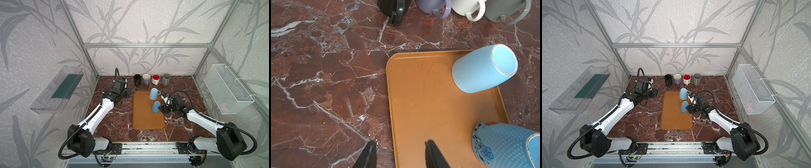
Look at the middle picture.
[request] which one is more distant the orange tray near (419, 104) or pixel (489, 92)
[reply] It would be pixel (489, 92).
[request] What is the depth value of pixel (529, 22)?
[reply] I'd say 47.4 centimeters.
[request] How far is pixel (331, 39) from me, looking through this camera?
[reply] Looks like 29.8 centimeters.
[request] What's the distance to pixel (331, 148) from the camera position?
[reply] Depth: 26.7 centimeters.
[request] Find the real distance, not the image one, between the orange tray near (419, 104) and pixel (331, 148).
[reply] They're about 17.7 centimeters apart.
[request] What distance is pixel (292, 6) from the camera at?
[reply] Around 28.8 centimeters.
